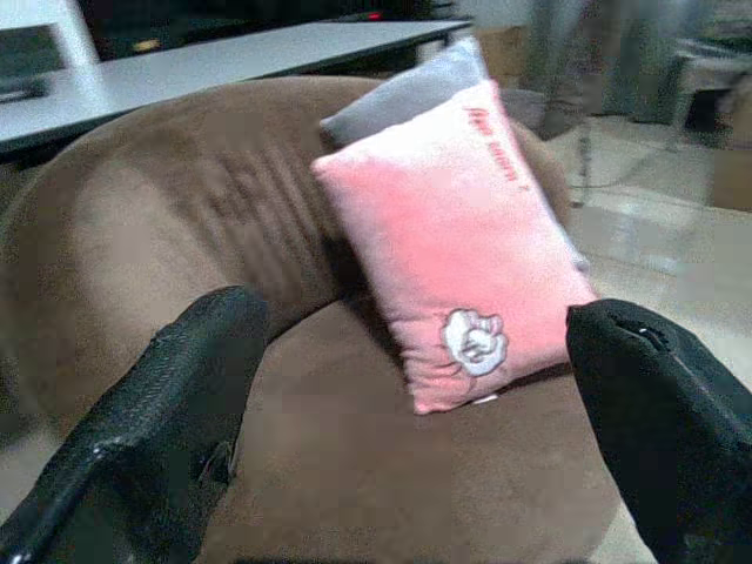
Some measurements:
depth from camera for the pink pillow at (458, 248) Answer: 23.2 inches
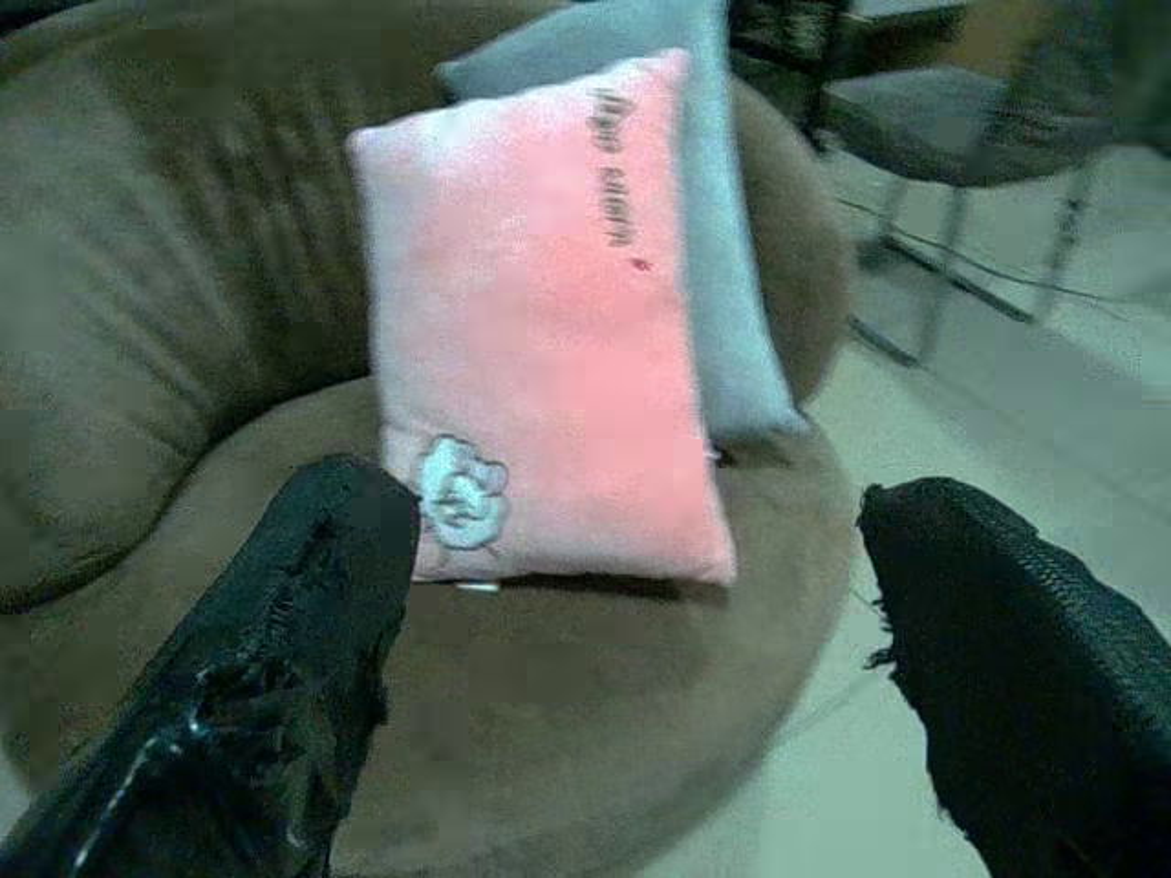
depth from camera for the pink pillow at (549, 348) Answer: 21.0 inches
